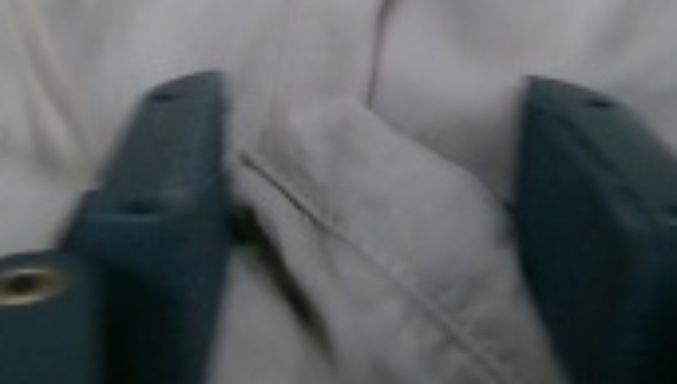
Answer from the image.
Operator: Tell me the distance from the camera to pixel [108, 61].
[A] 2 in [B] 4 in
Robot: B
Operator: Could you estimate how far pixel [124, 219] is from the camera?
[A] 3 in [B] 6 in [C] 13 in [D] 28 in
Robot: A
Operator: What's the distance to pixel [508, 41] from the camera position?
[A] 4 in [B] 8 in
Robot: A
Operator: Estimate how far from the lens pixel [164, 37] is.
[A] 2 in [B] 1 in [C] 4 in
Robot: C
Operator: Next, the distance between pixel [290, 199] and pixel [164, 37].
[A] 1 in [B] 2 in
Robot: A
